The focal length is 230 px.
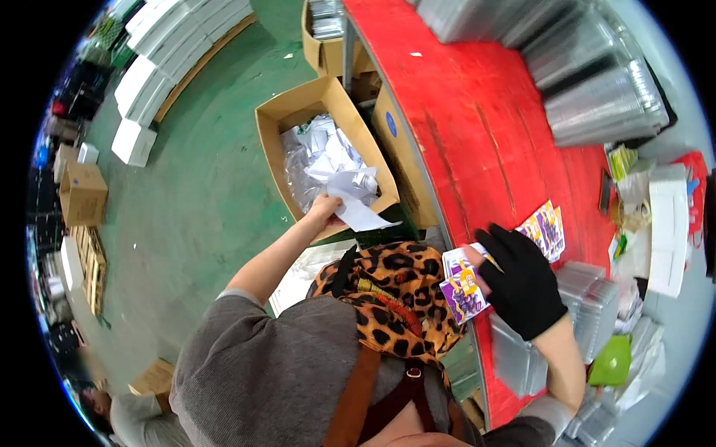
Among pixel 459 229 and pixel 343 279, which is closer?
pixel 459 229

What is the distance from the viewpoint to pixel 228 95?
3.827 ft

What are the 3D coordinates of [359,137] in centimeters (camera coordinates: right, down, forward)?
(-6.1, -39.3, 96.3)

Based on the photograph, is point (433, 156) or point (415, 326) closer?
point (433, 156)

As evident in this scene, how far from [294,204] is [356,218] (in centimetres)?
49.7

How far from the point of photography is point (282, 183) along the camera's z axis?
879 mm

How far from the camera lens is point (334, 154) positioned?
1.108m

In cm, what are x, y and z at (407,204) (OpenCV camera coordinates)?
(19.0, -12.0, 128.0)

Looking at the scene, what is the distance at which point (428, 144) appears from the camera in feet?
1.323

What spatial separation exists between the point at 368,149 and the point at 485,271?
0.823 meters

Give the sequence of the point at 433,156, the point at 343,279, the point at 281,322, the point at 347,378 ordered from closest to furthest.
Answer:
the point at 347,378 → the point at 281,322 → the point at 433,156 → the point at 343,279

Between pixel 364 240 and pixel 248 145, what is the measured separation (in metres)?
0.964

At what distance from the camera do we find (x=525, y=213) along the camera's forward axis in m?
0.439

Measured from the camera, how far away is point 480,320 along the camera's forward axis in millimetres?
432

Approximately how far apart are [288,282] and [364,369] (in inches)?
30.98

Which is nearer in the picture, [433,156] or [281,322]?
[281,322]

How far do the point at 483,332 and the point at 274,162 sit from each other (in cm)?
96.1

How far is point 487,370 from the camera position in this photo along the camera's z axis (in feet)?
1.495

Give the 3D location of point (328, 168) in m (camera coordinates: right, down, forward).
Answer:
(-0.228, -0.295, 1.124)

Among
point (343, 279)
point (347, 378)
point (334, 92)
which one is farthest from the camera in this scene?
point (334, 92)

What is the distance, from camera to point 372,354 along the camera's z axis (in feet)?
0.715

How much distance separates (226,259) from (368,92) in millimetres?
1312

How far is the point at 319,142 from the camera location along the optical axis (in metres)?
1.104
